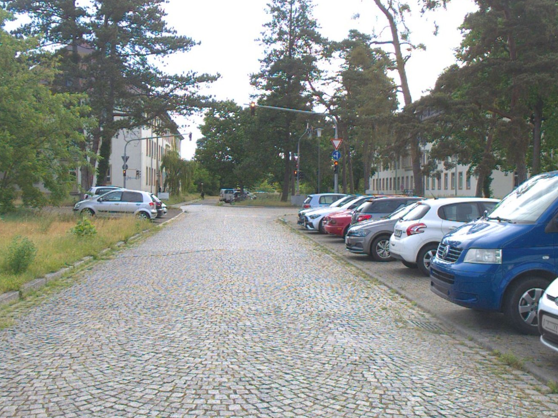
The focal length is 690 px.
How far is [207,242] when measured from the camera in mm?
20118

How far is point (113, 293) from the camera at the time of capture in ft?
33.6

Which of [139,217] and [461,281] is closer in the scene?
[461,281]

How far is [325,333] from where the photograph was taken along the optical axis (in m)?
7.79

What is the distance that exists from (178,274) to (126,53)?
46729 millimetres

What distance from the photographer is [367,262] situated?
16034 mm

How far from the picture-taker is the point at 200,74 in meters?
52.6

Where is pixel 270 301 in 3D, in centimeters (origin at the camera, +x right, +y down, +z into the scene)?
(-13, 122, 962)

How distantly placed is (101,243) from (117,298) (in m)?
8.24

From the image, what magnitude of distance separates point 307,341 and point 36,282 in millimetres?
5775

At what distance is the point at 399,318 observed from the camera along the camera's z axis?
9.03 metres

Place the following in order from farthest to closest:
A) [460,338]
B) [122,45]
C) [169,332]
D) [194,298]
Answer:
1. [122,45]
2. [194,298]
3. [460,338]
4. [169,332]

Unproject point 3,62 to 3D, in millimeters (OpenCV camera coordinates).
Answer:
(-12763, -6474, 31105)

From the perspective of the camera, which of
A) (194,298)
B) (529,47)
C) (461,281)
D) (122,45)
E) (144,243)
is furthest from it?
(122,45)

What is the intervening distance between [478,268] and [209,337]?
11.1ft

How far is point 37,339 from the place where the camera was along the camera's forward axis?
7.20 metres

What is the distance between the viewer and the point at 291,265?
14.6m

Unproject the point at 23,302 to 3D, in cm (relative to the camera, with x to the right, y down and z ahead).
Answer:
(-367, 128, 974)

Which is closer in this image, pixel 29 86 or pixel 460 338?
pixel 460 338

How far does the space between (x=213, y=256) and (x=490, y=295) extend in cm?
835

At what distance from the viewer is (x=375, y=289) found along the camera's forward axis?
1167 cm

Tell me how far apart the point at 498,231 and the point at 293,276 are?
4.73 meters
